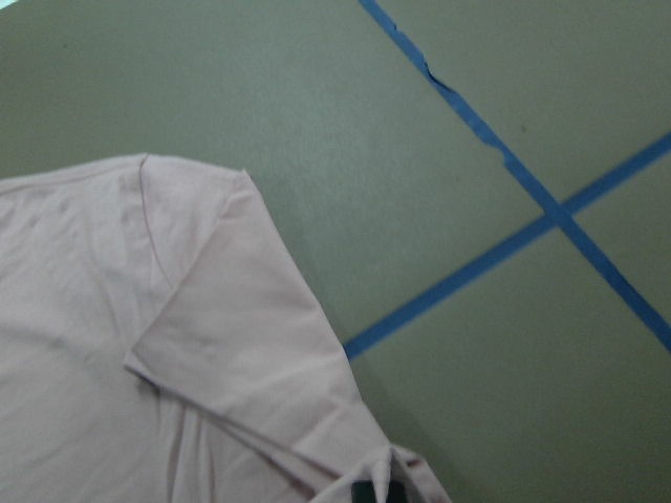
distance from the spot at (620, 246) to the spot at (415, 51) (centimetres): 18.8
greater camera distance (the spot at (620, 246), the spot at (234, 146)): spot at (234, 146)
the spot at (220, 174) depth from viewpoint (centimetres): 32.3
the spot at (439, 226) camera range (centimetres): 29.3
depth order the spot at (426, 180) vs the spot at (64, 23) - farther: spot at (64, 23)
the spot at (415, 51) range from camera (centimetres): 34.5
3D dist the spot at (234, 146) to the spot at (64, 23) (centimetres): 20.4
